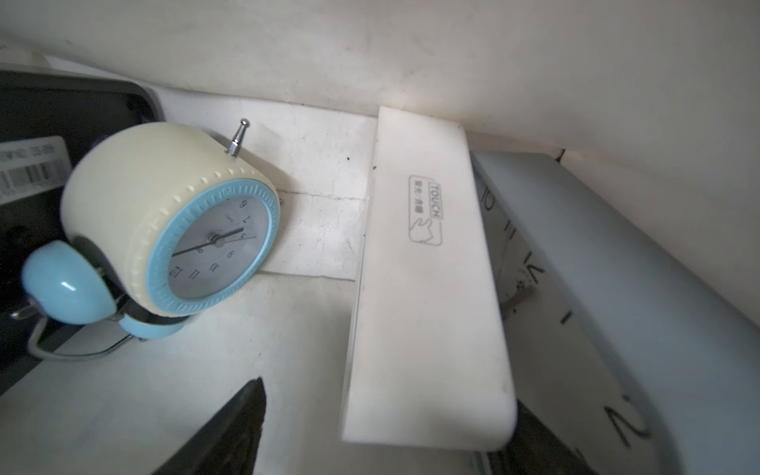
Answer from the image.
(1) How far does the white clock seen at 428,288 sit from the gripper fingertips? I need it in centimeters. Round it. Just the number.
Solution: 4
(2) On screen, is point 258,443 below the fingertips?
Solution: yes
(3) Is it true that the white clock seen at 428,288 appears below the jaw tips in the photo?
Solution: no
